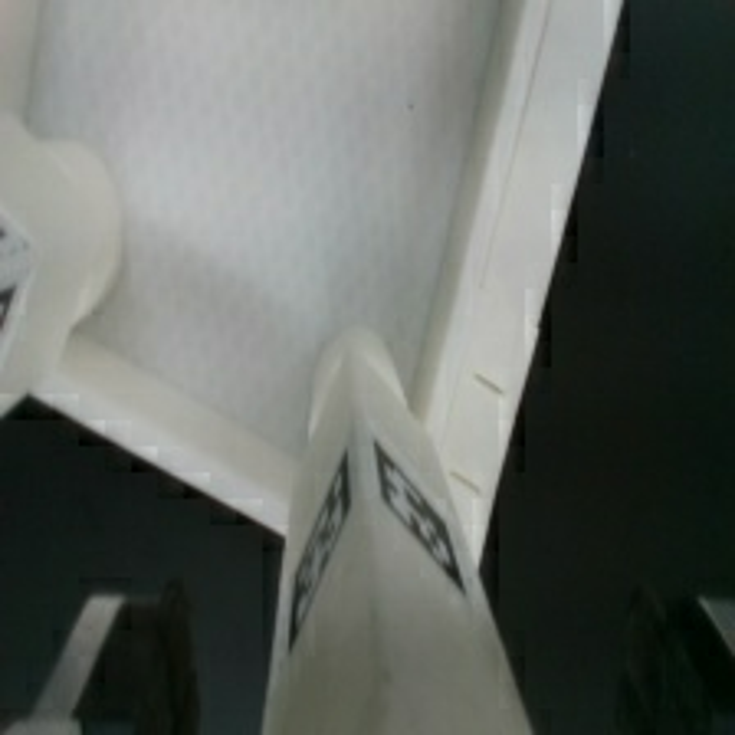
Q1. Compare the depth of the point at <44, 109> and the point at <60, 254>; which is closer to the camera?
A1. Of the point at <44, 109> and the point at <60, 254>, the shallower in depth is the point at <60, 254>.

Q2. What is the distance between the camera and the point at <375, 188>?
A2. The z-distance from the camera to the point at <375, 188> is 0.180 metres.

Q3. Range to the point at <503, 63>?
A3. The distance from the camera to the point at <503, 63> is 0.160 metres.

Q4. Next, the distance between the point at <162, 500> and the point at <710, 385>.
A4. The vector from the point at <162, 500> to the point at <710, 385> has a length of 0.211 metres.

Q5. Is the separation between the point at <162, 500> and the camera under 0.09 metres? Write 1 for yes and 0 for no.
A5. 0

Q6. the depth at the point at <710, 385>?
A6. The depth at the point at <710, 385> is 0.203 metres.

